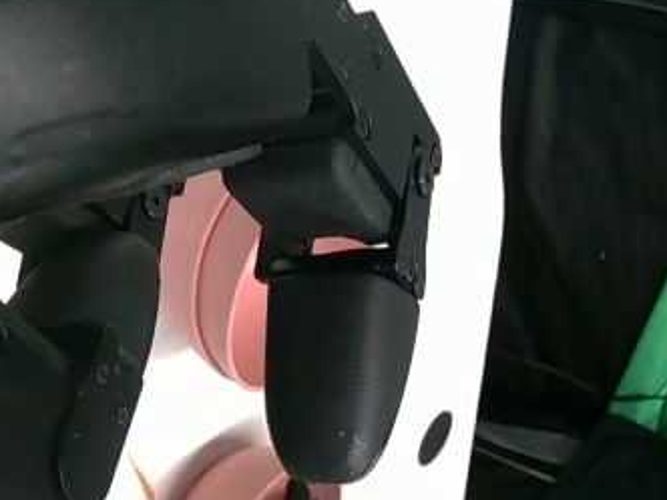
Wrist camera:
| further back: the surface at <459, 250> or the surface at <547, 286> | the surface at <547, 286> |
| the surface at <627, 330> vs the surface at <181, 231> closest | the surface at <181, 231> |
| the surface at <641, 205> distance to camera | 0.935 m |
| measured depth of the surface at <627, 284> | 0.974 m |
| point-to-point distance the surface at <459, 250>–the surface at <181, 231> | 0.348 m |
